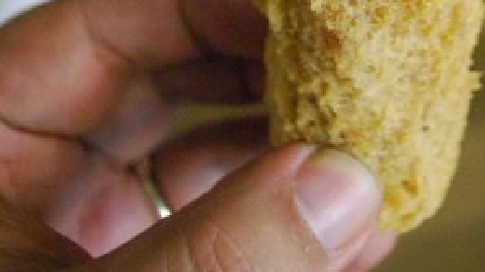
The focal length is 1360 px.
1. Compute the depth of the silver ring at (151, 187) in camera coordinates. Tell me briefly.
Estimated at 25.9cm.
